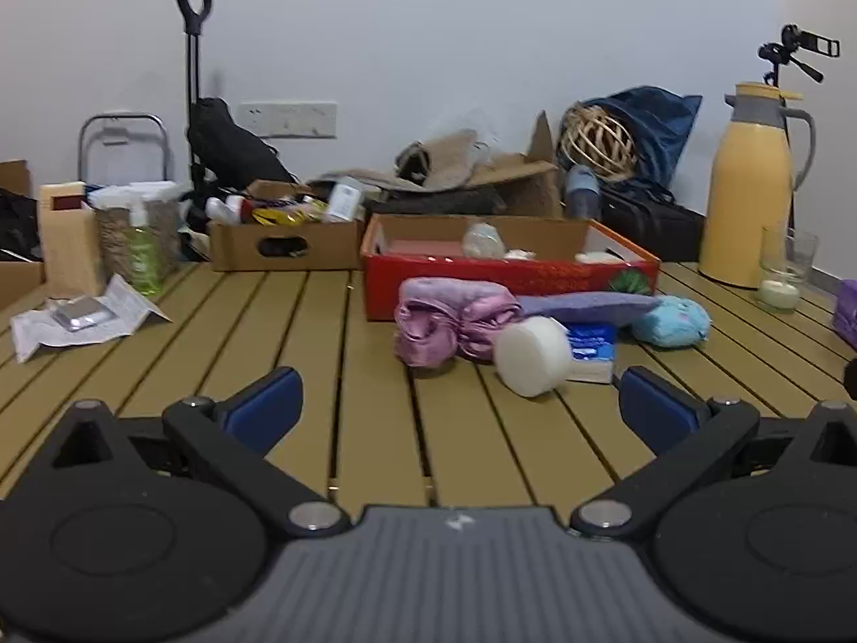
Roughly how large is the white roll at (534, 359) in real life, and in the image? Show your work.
Physical size ≈ 5.6 cm
Opposite edges: (520, 323), (547, 391)
Size in pixels = √((547 − 520)² + (391 − 323)²) = 73 px
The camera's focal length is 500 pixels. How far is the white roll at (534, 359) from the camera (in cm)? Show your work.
Depth = focal length × physical size ÷ size in pixels = 500 × 5.6 ÷ 73 = 38.4 cm
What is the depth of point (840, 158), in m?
1.80
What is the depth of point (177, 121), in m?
1.10
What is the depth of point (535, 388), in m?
0.37
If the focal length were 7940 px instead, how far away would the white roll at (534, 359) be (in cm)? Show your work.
Depth = focal length × physical size ÷ size in pixels = 7940 × 5.6 ÷ 73 = 609.1 cm
